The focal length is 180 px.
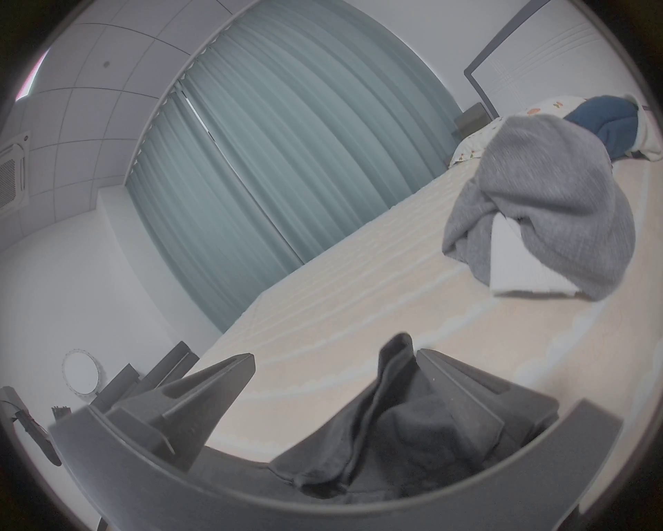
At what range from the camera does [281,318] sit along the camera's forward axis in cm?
49.3

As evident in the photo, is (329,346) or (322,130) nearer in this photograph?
(329,346)

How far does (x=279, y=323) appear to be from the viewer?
0.460 metres

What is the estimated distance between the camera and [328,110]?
1008mm

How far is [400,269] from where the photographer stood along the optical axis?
0.970 ft

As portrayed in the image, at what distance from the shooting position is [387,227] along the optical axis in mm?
610

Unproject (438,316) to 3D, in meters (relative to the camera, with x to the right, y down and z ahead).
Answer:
(0.108, 0.051, 0.160)

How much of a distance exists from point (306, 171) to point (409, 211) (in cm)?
88.6

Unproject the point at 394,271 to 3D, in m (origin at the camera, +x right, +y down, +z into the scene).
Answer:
(0.113, 0.010, 0.306)

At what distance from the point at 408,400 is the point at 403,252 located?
0.957ft

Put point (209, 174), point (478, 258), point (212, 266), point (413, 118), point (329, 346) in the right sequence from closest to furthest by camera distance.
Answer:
point (478, 258), point (329, 346), point (413, 118), point (209, 174), point (212, 266)

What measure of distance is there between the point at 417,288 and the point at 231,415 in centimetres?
34.0

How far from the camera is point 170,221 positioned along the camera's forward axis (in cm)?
150.0

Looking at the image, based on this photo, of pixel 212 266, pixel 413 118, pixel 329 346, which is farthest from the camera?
pixel 212 266

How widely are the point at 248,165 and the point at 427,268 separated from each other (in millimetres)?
1504

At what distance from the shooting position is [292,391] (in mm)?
194

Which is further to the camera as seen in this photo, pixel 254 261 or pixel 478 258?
pixel 254 261

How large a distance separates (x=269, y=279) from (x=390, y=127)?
5.087 ft

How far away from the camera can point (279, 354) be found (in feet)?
0.995

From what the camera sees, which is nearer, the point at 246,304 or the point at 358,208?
the point at 358,208

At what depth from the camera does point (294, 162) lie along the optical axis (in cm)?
118.1

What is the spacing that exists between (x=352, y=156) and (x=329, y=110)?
1.250ft

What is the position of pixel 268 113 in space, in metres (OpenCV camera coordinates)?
(-0.479, -1.164, 1.067)
